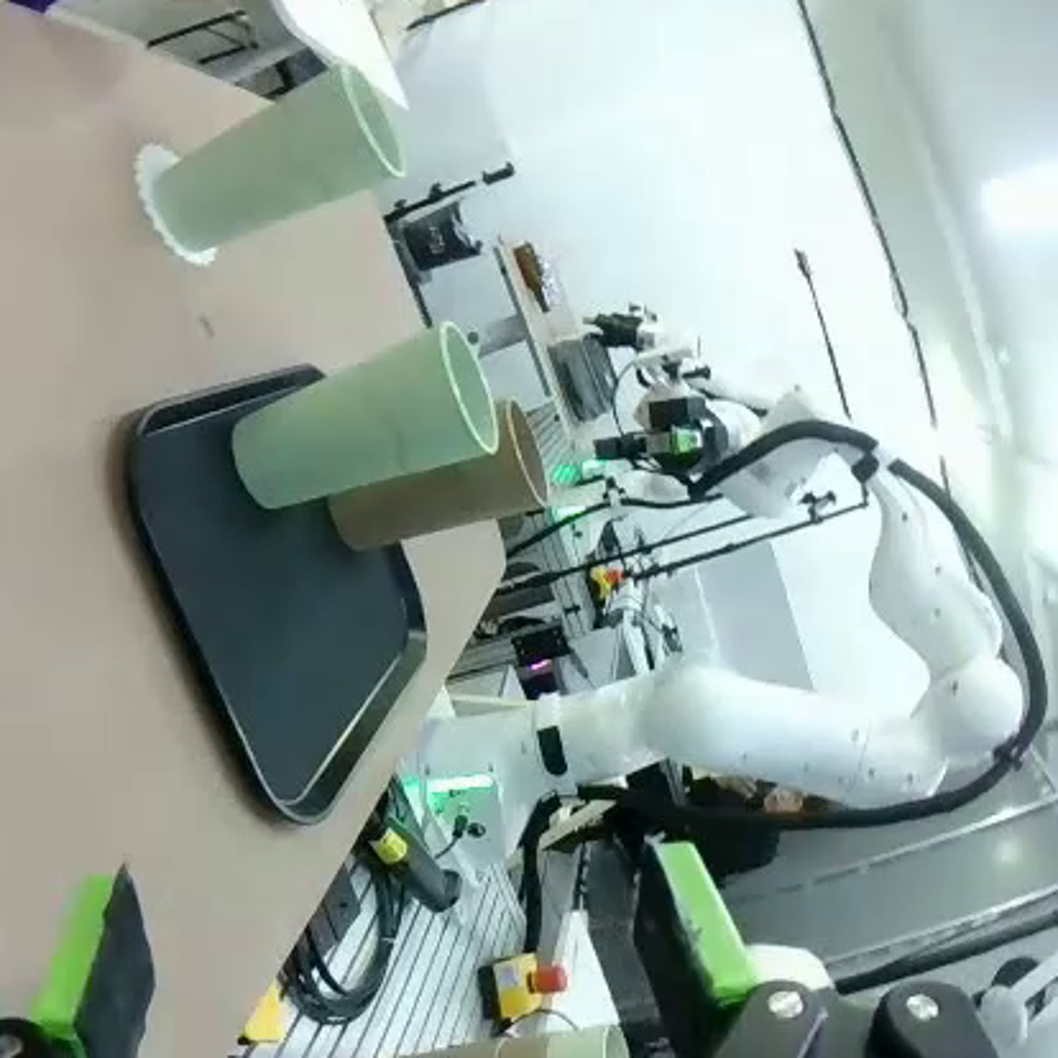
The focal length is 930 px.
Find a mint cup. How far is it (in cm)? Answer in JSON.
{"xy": [405, 412], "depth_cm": 54.2}
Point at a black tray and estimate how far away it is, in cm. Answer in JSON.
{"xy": [302, 629], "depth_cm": 61.5}
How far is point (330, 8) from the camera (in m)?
1.29
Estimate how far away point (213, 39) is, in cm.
288.2
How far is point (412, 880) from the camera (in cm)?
92.8
